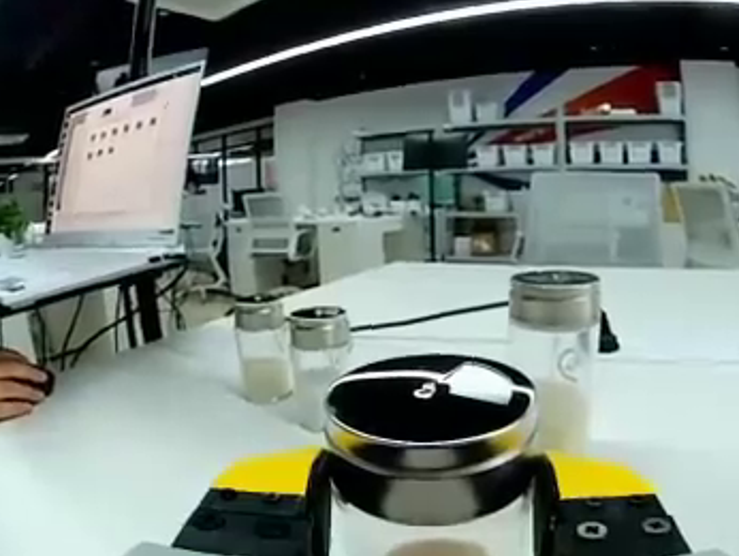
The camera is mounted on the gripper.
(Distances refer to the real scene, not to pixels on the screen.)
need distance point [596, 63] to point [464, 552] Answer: about 5.50 m
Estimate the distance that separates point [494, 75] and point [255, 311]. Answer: about 5.37 m
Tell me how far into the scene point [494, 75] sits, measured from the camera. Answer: about 4.89 m
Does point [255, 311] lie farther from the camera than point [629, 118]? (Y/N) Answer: N
